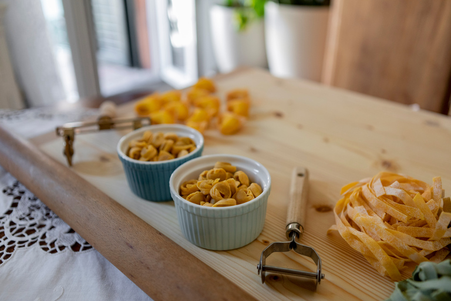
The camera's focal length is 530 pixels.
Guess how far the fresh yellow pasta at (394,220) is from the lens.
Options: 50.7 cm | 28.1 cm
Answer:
50.7 cm
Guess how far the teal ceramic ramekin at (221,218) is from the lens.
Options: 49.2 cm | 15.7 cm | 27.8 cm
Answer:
49.2 cm
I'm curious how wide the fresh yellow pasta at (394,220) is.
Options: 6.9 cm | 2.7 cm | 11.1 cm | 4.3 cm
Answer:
11.1 cm
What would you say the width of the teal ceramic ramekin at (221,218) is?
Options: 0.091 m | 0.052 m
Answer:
0.091 m
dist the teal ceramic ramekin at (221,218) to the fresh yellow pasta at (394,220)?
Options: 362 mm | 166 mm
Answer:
166 mm
